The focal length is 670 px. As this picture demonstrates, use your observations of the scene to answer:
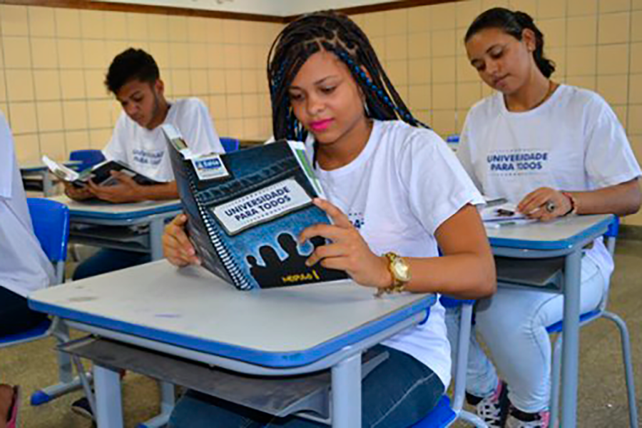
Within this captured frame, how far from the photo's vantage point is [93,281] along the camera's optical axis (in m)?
1.29

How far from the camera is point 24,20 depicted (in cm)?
447

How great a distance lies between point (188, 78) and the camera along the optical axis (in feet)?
18.0

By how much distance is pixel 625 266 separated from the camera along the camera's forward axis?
13.3 ft

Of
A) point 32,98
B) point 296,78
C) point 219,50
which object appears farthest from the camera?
point 219,50

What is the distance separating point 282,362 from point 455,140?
12.8ft

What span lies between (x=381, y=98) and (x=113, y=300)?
67 cm

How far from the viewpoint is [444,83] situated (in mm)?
5379

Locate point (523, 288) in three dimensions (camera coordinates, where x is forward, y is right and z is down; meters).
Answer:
(1.71, 0.52, 0.19)

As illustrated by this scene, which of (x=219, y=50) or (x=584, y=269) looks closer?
(x=584, y=269)

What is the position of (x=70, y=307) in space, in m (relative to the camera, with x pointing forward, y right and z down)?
(1.12, -0.42, 0.15)

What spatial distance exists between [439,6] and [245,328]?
4858mm

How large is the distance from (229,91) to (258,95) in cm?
40

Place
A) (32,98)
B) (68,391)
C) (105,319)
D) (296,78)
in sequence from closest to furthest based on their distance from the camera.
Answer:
(105,319)
(296,78)
(68,391)
(32,98)

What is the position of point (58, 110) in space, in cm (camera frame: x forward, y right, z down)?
(471, -184, -73)

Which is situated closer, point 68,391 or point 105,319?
point 105,319

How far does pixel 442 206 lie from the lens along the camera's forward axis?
1.22 meters

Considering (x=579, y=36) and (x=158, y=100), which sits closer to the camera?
(x=158, y=100)

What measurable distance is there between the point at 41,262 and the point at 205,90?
12.8 feet

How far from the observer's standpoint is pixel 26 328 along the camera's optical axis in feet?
6.09

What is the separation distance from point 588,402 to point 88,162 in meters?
3.54

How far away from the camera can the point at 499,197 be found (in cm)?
220

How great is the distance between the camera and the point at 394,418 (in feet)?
3.72
